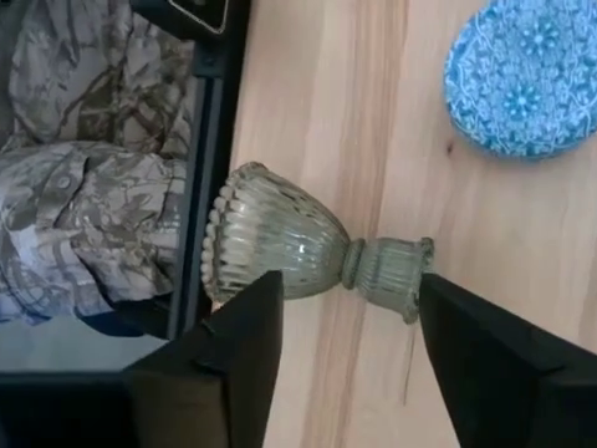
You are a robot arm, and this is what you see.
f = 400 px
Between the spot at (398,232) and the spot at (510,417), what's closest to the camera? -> That's the spot at (510,417).
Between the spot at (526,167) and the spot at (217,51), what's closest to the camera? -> That's the spot at (526,167).
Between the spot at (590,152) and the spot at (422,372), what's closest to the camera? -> That's the spot at (590,152).
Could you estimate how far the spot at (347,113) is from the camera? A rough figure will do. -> It's about 209 mm away.
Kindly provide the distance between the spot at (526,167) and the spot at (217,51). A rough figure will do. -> ~176 mm
